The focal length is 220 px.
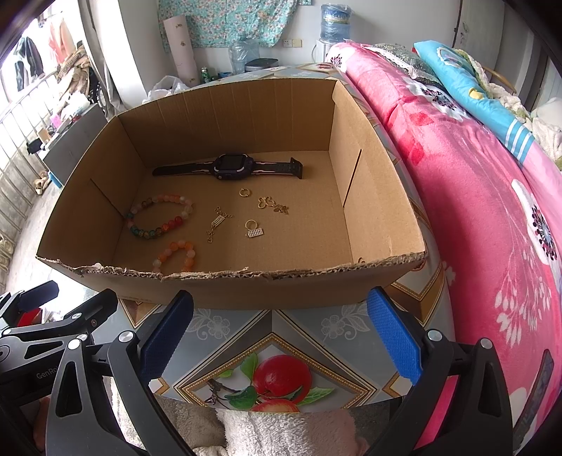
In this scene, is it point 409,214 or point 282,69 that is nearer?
point 409,214

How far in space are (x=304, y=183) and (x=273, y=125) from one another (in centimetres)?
9.0

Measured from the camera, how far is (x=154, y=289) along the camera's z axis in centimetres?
11.8

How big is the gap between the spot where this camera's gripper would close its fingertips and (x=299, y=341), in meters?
0.078

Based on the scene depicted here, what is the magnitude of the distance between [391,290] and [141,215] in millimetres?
314

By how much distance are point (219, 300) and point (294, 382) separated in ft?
0.326

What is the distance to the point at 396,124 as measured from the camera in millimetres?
339

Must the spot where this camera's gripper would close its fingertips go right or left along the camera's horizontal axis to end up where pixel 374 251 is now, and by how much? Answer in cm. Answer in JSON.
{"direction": "right", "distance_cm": 7.1}

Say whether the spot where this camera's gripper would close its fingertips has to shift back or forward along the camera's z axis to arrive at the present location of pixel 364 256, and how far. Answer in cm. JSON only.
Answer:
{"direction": "forward", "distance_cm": 4.7}

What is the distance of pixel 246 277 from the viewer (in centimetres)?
9.4

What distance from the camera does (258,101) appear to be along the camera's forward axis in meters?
0.232

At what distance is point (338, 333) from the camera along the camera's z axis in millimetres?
176

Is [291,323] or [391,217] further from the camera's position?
[291,323]

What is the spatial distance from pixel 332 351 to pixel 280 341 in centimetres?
4.7

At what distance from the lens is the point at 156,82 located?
1300mm

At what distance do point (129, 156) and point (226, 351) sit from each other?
29.1 cm

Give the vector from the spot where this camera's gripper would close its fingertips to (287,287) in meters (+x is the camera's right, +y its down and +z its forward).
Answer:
(0.004, -0.007, -0.018)

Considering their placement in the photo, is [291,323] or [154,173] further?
[154,173]

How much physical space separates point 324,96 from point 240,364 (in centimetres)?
30.1

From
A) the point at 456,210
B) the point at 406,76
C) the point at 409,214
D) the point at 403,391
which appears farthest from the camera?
the point at 406,76

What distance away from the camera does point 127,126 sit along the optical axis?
0.227 metres

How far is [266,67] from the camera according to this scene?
1.315 m

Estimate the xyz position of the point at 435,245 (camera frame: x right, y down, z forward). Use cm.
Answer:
(19.1, 1.6, 21.3)

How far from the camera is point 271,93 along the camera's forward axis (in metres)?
0.222

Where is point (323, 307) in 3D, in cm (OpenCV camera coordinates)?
(4.2, 7.0, 18.9)

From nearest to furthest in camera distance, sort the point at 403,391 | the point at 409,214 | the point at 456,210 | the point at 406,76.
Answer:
the point at 409,214
the point at 403,391
the point at 456,210
the point at 406,76

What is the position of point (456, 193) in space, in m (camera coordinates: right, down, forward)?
(0.247, -0.054, 0.222)
